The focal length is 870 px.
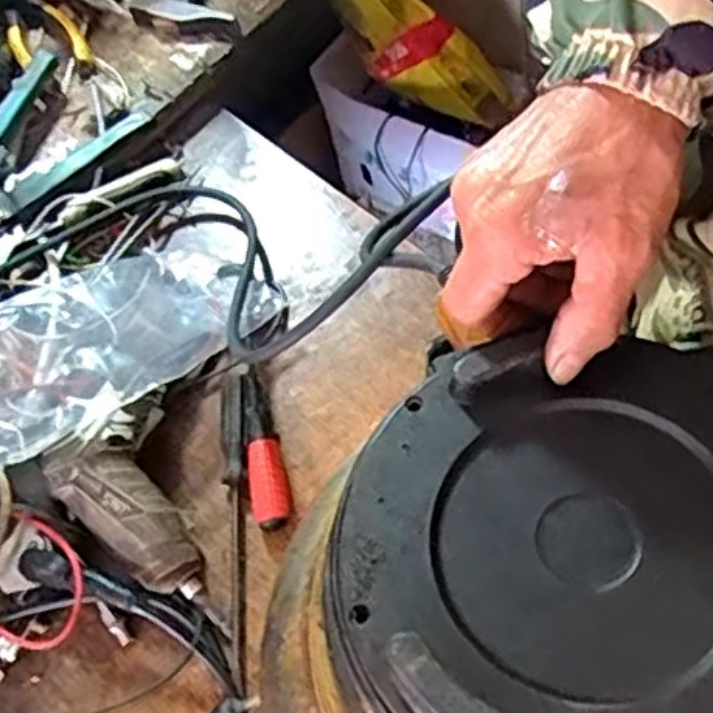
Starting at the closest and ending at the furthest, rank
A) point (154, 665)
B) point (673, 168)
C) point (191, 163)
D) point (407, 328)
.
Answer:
1. point (673, 168)
2. point (154, 665)
3. point (407, 328)
4. point (191, 163)

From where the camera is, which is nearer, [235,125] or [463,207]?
[463,207]

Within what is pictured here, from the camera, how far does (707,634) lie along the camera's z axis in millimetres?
302

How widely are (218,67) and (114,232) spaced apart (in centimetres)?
17.4

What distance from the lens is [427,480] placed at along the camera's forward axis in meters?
0.35

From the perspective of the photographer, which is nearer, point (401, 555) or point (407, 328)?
point (401, 555)

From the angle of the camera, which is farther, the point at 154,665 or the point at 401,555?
the point at 154,665

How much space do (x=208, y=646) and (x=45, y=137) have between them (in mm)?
446

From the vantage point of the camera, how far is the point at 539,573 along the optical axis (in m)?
0.33

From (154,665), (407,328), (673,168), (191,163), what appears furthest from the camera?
(191,163)

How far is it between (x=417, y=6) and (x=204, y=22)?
2.095 ft

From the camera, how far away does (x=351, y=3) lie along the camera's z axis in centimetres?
127.1

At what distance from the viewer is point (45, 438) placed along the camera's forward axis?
55.6 centimetres

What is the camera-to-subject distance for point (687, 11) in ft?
1.01

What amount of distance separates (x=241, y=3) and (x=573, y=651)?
0.65 m

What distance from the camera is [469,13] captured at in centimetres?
148.8

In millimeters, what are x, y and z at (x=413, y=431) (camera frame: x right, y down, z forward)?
(25, 31, 363)

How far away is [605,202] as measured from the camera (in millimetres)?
325

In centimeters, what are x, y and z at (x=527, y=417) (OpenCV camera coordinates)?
(7.2, 2.5, 35.8)

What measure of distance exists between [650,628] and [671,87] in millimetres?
201

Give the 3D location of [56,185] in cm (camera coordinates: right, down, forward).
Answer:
(-22.7, -13.1, 68.5)

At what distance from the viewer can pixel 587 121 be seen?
1.079 ft

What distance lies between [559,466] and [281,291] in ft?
1.15
